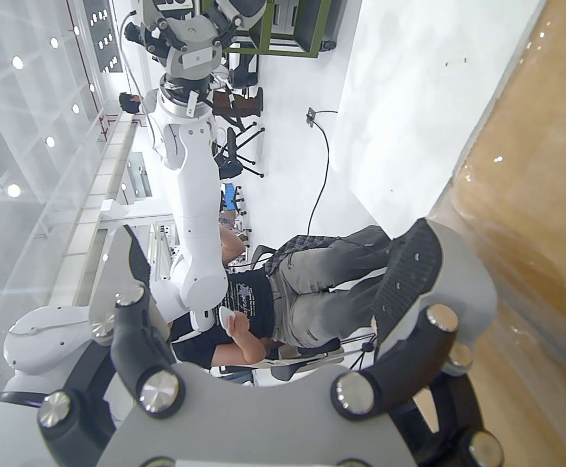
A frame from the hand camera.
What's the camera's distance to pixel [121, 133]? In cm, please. 551.3 cm.
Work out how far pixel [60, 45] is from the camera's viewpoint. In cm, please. 455.0 cm.
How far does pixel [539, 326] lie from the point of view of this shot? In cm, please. 9.1 cm.
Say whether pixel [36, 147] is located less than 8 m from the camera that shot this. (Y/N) Y.
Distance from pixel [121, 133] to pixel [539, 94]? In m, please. 7.005 m.
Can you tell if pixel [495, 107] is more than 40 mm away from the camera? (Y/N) Y.
